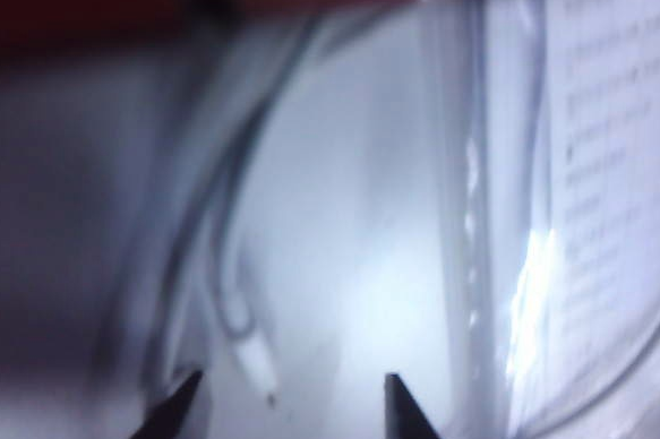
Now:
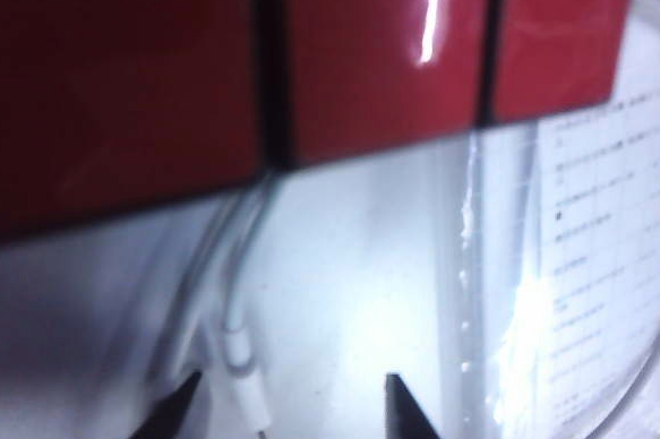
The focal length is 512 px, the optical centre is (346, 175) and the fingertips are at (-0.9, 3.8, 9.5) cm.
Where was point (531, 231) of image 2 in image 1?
[540, 170]
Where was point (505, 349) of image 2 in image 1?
[515, 299]
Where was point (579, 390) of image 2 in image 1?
[592, 341]
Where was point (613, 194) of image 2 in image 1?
[627, 127]
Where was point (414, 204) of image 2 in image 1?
[416, 150]
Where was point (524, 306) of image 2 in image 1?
[534, 255]
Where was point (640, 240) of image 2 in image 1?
[656, 177]
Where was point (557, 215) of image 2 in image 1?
[568, 151]
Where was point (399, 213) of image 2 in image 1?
[399, 155]
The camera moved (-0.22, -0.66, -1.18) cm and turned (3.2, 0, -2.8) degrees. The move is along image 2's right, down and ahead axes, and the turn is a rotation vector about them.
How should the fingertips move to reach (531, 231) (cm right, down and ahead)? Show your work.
In image 1: (540, 170)
Lens distortion: small
Corrected for the turn = (540, 170) rotated by (-3.2, 0, 2.8) degrees = (540, 208)
Disparity in y = 208 - 231 = -23 px
Pixels from centre = 208 - 175 = 33 px
Depth = (focal length · move down - pixels from centre · move ahead) / disparity = (512 · (-0.66) - 33 · (-1.18)) / (-23) = (-337.92 - (-38.94)) / (-23) = -298.98 / (-23) = 13.0 cm
Right of the camera = (x - centre x) · depth / focal length = (531 - 346) · 13.0 / 512 = 4.7 cm
Down from the camera = (y - centre y) · depth / focal length = (231 - 175) · 13.0 / 512 = 1.4 cm
Offset = (right, down, depth) - fingertips = (4.7, 1.4, 13.0) - (-0.9, 3.8, 9.5) = (5.6, -2.4, 3.5) cm
Between the fingers? no
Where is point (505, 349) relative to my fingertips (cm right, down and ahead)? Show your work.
In image 1: (515, 299)
Lens distortion: small, but the point shifts too little to triangulate reliably
Estimated depth ≈ 15.2 cm
Right of the camera = (x - centre x) · depth / focal length = (505 - 346) · 15.2 / 512 = 4.7 cm
Down from the camera = (y - centre y) · depth / focal length = (349 - 175) · 15.2 / 512 = 5.2 cm
Offset = (right, down, depth) - fingertips = (4.7, 5.2, 15.2) - (-0.9, 3.8, 9.5) = (5.6, 1.4, 5.7) cm
Between the fingers? no
